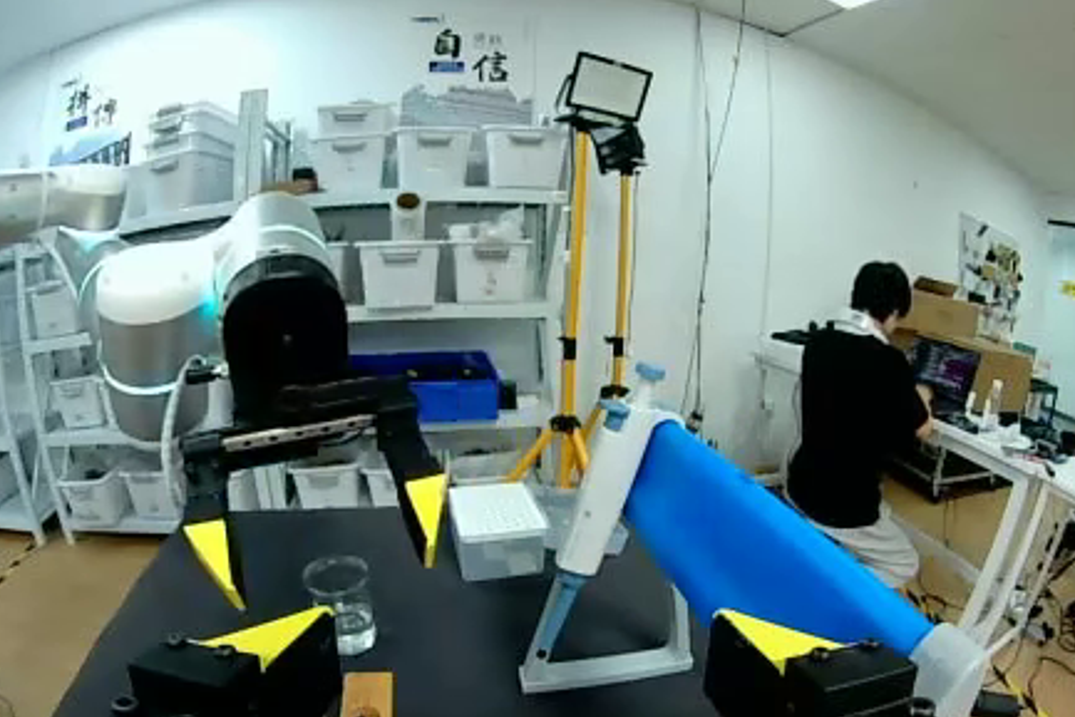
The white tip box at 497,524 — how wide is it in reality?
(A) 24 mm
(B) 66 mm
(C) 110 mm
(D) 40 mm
C

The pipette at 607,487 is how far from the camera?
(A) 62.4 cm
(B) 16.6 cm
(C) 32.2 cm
C

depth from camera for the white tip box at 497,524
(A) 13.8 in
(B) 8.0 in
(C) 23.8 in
C

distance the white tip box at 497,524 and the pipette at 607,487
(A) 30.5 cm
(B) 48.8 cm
A

